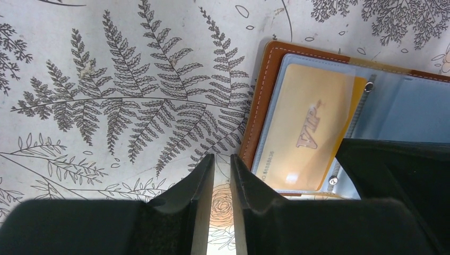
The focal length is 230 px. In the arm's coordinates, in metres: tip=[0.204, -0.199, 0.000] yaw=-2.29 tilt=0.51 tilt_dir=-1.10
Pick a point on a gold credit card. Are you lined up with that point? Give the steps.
Gold credit card: at (319, 95)
Where the gripper would land: (222, 156)
Gap right in the picture ≈ 0.057 m
Gap up in the picture ≈ 0.041 m
Picture right, in the arm's axes = (cos(yaw), sin(yaw)) = (cos(-2.29), sin(-2.29)) = (-0.659, -0.752)
Picture up, in the arm's axes = (-sin(yaw), cos(yaw)) = (0.752, -0.659)
Move = gap right × picture right + gap up × picture up = 0.057 × (-0.659, -0.752) + 0.041 × (0.752, -0.659) = (-0.007, -0.070) m
Goal = tip + move = (0.204, -0.199) + (-0.007, -0.070) = (0.197, -0.269) m
Length of the move = √((-0.007)² + (-0.070)²) = 0.070 m
Lined up (within 0.02 m)? 0.070 ≥ 0.02, so no
